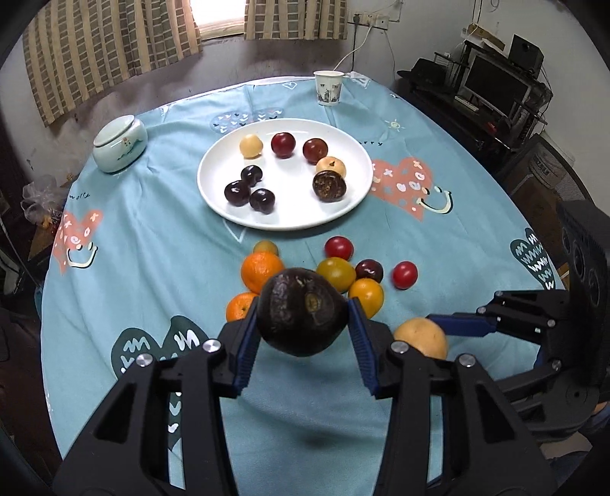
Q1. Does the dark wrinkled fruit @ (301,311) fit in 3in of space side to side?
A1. yep

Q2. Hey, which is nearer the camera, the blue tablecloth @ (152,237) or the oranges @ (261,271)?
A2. The oranges is the nearer one.

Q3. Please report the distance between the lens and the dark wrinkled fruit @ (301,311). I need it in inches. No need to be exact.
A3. Estimated at 4in.

